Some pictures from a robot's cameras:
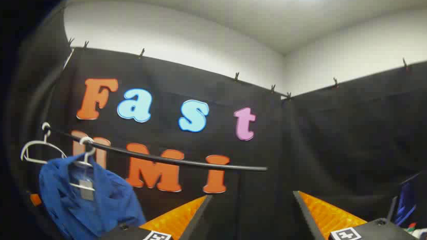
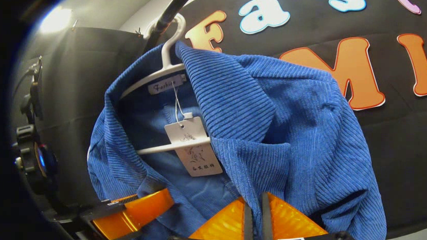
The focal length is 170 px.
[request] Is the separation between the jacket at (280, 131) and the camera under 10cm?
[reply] nope
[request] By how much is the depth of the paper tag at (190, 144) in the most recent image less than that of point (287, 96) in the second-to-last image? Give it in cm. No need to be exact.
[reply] 131cm
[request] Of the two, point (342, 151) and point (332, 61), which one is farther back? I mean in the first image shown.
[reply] point (332, 61)
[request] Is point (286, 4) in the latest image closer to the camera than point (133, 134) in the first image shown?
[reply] yep
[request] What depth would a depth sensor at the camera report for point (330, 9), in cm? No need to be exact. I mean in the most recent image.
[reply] 40cm
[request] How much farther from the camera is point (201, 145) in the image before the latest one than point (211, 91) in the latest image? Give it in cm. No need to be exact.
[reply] 97cm
